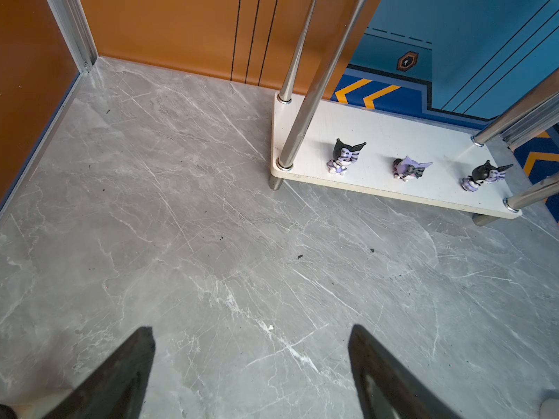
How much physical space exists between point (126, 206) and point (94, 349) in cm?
19.1

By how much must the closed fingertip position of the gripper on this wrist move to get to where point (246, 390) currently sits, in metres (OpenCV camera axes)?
(-0.032, 0.170, 0.211)

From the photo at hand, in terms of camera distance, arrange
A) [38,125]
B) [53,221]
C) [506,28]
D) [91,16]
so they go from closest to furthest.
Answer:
[53,221] → [38,125] → [91,16] → [506,28]

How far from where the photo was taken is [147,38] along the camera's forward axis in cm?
49.5

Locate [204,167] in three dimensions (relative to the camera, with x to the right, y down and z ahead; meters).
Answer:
(-0.146, -0.076, 0.434)

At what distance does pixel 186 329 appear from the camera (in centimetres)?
31.3

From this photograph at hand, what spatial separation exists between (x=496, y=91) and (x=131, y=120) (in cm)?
91.1

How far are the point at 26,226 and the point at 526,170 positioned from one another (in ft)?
3.941

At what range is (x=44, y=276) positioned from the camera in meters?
0.285

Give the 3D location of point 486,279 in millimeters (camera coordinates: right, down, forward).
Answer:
(389, 124, 503)

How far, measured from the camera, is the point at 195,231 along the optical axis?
1.232ft

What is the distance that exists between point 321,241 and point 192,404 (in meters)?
0.292

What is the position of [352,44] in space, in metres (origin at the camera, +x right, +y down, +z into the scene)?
(0.163, -0.353, 0.553)

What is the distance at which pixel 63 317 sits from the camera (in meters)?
0.274

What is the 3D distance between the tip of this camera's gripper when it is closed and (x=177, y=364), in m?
0.270

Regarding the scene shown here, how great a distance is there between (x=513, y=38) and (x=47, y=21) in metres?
0.972

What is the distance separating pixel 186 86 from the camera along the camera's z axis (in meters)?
0.515

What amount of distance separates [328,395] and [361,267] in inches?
7.51

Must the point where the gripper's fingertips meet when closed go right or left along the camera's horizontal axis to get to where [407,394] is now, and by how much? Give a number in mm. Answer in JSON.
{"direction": "right", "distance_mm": 45}

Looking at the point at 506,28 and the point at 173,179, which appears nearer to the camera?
the point at 173,179

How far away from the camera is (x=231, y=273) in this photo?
36.4cm

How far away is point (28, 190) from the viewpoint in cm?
32.3

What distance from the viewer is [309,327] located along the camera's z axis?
1.194ft

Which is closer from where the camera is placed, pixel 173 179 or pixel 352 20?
pixel 352 20

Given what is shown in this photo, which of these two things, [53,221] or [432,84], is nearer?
[53,221]

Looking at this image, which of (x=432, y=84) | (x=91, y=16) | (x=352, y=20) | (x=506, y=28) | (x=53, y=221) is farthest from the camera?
(x=432, y=84)

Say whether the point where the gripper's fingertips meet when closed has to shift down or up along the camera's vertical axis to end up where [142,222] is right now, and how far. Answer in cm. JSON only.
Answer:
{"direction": "up", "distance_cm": 2.9}
